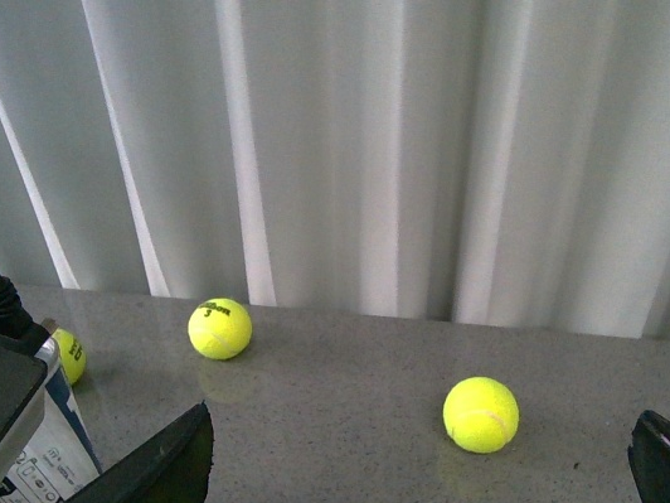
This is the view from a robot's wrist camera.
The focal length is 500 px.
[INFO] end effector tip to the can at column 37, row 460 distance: 21.6 cm.
